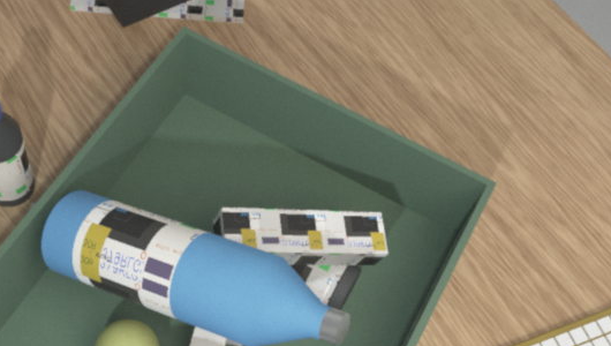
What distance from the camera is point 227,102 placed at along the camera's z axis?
1078mm

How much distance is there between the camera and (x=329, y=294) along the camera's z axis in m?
0.935

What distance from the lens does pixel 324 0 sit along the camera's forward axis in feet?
4.031

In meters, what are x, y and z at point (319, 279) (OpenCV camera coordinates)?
(0.015, 0.114, 0.933)

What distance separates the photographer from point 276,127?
1.069 metres

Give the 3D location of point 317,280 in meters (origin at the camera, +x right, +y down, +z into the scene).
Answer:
(0.013, 0.115, 0.933)

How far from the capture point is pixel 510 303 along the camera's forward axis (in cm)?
101.6

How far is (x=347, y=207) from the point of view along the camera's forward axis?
1054 millimetres

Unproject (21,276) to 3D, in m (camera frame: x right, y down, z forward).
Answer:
(-0.298, 0.108, 0.905)

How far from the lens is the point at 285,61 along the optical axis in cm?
116.3

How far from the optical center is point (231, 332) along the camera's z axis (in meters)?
0.777

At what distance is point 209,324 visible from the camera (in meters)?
0.787
